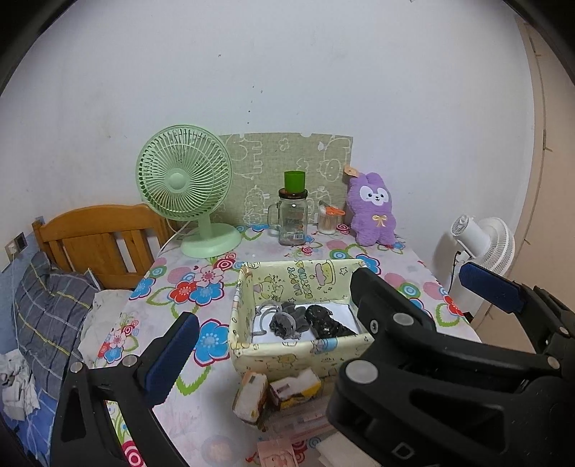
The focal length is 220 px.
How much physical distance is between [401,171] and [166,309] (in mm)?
758

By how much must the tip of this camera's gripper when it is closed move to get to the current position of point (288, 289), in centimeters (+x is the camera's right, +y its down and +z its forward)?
(-0.3, 2.6, 22.5)

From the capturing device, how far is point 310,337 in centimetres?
32.1

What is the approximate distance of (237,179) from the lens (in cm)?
62.1

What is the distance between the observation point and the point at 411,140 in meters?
0.572

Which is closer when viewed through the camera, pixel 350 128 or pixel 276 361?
pixel 276 361

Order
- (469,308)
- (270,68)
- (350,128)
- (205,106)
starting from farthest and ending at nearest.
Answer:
(469,308) > (350,128) > (205,106) > (270,68)

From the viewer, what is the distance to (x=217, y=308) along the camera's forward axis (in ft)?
1.262

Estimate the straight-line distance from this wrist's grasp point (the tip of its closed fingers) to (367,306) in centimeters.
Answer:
6.0

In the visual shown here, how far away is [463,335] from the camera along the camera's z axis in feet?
0.981

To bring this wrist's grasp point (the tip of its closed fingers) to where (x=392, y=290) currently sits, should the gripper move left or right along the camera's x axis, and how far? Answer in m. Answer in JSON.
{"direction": "right", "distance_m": 0.042}

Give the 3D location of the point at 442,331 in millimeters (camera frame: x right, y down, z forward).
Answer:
(280, 148, 316)

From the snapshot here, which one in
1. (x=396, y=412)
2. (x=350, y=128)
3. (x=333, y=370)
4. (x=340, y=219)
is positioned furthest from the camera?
(x=340, y=219)

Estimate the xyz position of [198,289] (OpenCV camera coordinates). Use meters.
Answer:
(-0.188, 0.080, 0.427)

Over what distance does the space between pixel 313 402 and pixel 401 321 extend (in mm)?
222

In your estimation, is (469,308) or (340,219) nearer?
(340,219)

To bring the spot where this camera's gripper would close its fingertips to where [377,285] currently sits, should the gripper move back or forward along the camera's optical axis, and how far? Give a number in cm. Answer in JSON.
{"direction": "back", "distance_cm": 4.4}

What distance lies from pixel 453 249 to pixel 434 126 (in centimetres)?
55.5

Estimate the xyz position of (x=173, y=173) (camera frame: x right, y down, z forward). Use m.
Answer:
(-0.229, -0.153, 0.371)

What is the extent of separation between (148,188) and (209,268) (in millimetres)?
232

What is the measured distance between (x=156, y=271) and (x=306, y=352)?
1.423ft

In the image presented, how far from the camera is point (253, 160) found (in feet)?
1.950

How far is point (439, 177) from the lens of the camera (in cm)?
63.8

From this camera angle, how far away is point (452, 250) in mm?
808

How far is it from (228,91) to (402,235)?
754mm

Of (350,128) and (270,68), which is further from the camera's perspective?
(350,128)

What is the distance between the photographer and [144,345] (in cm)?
29.2
